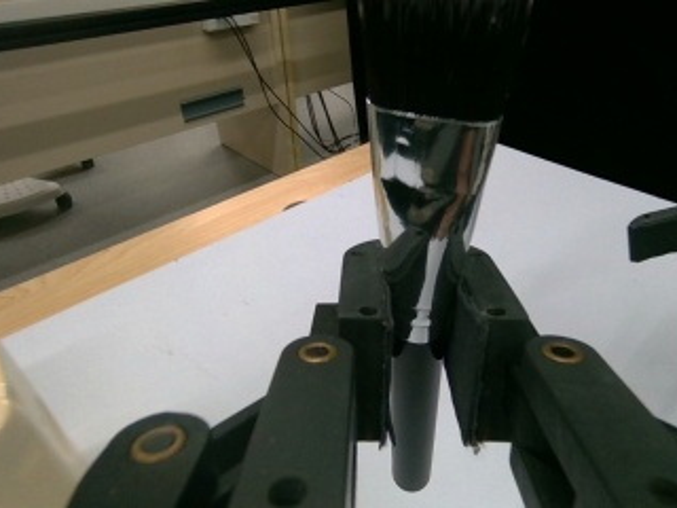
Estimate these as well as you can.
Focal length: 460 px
Can the camera see the brush right now? True or false?
True

Is the surface at (142, 56) at less than 0.8 m from the camera? True or false?
False

